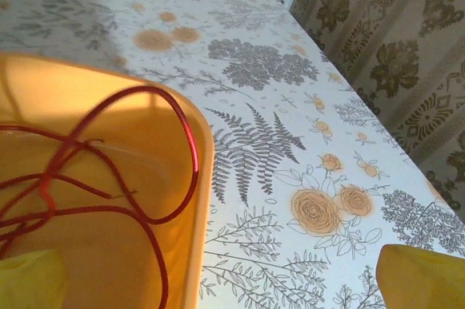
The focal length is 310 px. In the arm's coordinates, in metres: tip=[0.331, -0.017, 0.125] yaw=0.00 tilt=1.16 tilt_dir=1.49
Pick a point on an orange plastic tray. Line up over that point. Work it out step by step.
Orange plastic tray: pixel (44, 93)
Spot straight below the gripper: (202, 301)
Error right in the picture ≈ -0.104 m
Error up in the picture ≈ 0.125 m
Picture right, in the arm's axes = (cos(yaw), sin(yaw)) = (cos(0.00), sin(0.00)) = (1.000, 0.000)
Picture up, in the arm's axes = (-sin(yaw), cos(yaw)) = (0.000, 1.000)
Move = error right * picture right + error up * picture up = -0.104 * (1.000, 0.000) + 0.125 * (0.000, 1.000) = (-0.104, 0.125) m
New position = tip + move = (0.331, -0.017) + (-0.104, 0.125) = (0.227, 0.108) m
Length of the move = sqrt((-0.104)^2 + 0.125^2) = 0.163 m
Lined up before moving (within 0.02 m)? 0.163 >= 0.02, so no
